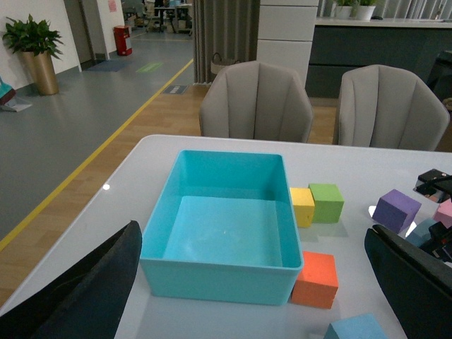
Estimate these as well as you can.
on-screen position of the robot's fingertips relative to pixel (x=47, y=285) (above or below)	above
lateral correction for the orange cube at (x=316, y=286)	right
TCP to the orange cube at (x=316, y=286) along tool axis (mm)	195
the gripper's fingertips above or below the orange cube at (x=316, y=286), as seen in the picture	above
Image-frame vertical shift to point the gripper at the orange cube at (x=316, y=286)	down
